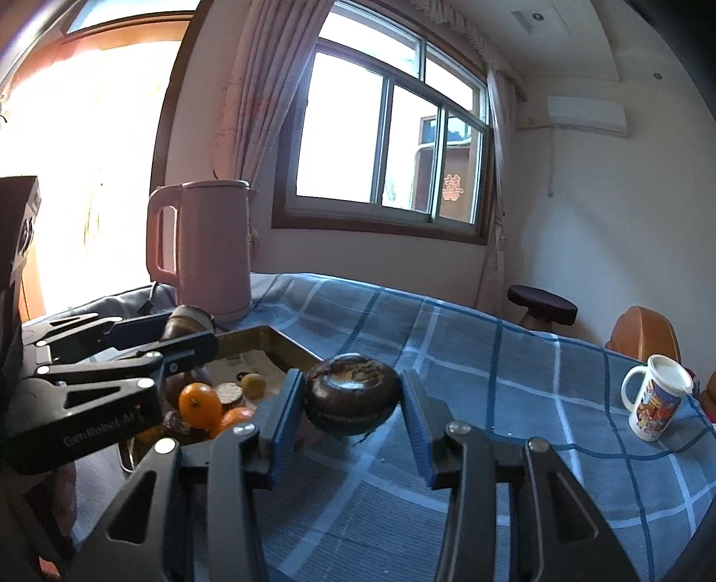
Q: How much further away from here is the point at (543, 175) than the point at (300, 267)? Roughly is fine.
A: 52 centimeters
Q: From the camera, how far is the table seen at (448, 358)? Roughly is fine.
A: 35 centimeters
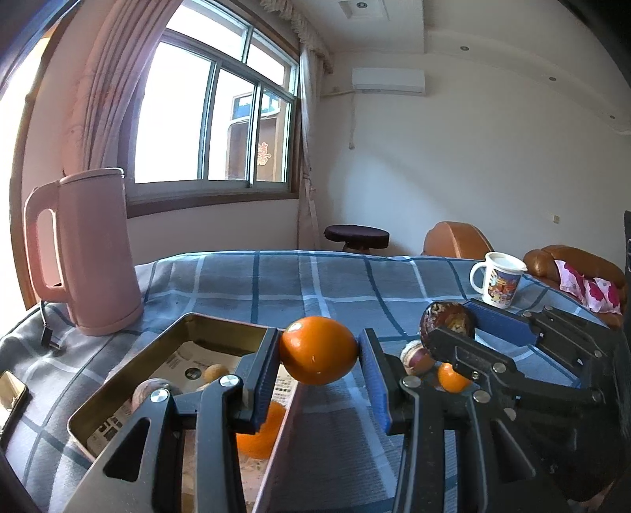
Q: How much further away from here is the point at (340, 167) than the orange seen at (318, 351)? Roughly is fine.
A: 242 centimeters
Q: From the camera, how far is the point at (335, 222)? Roughly is fine.
A: 273 centimeters
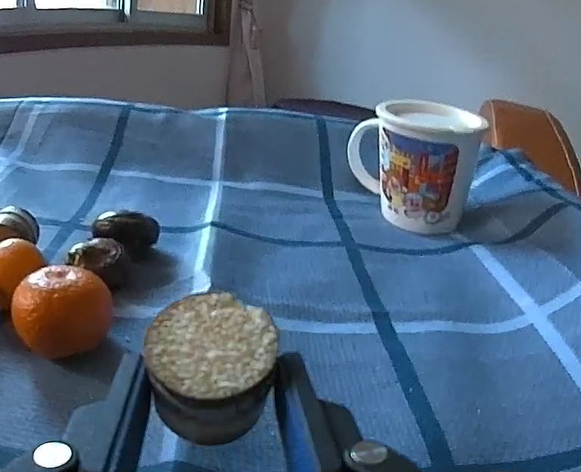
Q: How much further away from here is the point at (119, 16) than the point at (21, 62)? Roughly is fine.
A: 44 centimeters
Q: From the camera, how far is the printed mug seen at (425, 169)? Roughly is fine.
A: 36 centimeters
